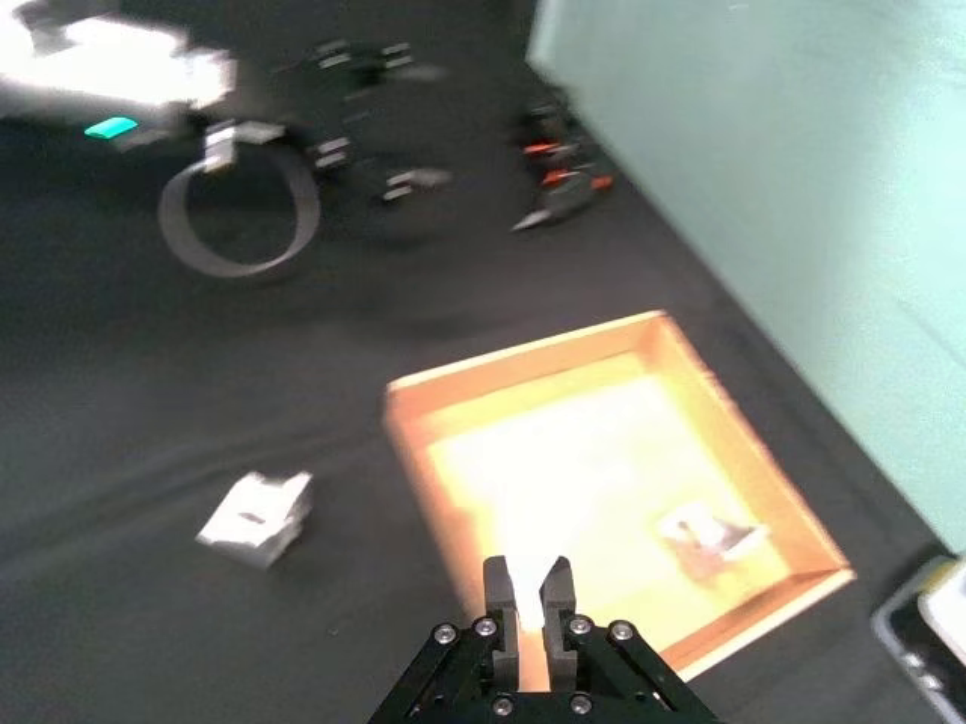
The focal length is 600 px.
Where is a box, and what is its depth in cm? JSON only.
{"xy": [545, 448], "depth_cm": 37.9}
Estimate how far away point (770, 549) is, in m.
0.375
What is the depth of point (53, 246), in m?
0.381
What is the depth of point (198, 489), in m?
0.315
